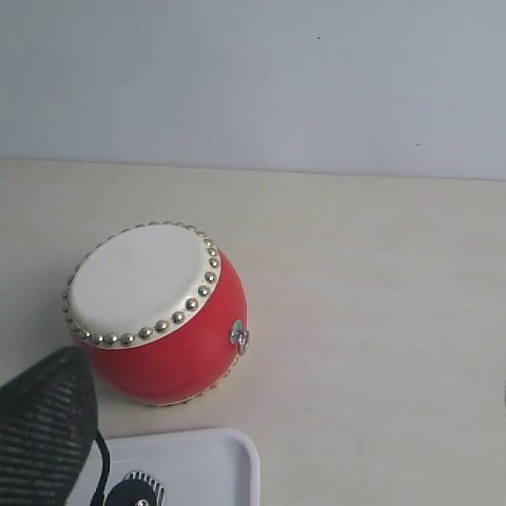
finger alignment to the tray seen at (210, 466): left by 6 centimetres, down by 23 centimetres
the drum seen at (156, 305) left/right of gripper: left
